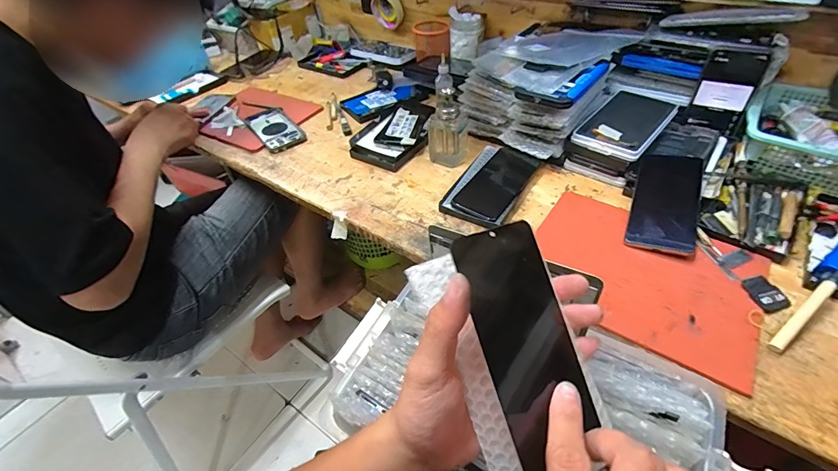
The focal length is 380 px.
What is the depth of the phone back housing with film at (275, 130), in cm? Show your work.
Edge pixels: (244, 120), (306, 139)
Real size ≈ 13.6 cm
Apparent size = √((306 − 244)² + (139 − 120)²) = 65 px
Distance from the camera = focal length × real size / apparent size = 380 × 13.6 / 65 = 79.5 cm
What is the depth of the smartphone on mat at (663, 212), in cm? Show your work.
Edge pixels: (676, 156), (658, 252)
Real size ≈ 13.0 cm
Apparent size = √((676 − 658)² + (252 − 156)²) = 98 px
Distance from the camera = focal length × real size / apparent size = 380 × 13.0 / 98 = 50.4 cm
